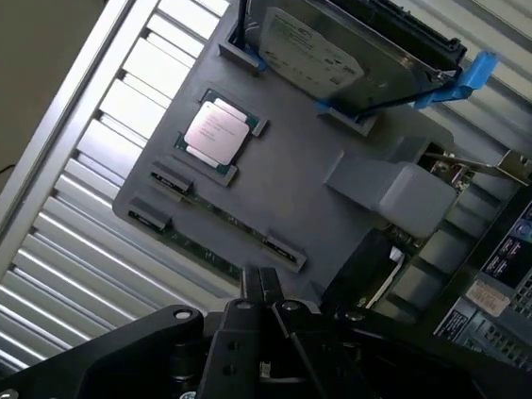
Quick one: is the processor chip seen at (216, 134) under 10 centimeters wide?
Yes
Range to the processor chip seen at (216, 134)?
29.4 centimeters
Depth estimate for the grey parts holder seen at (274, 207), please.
31.4 centimeters
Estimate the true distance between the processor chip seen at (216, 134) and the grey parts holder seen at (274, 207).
8.0 centimeters
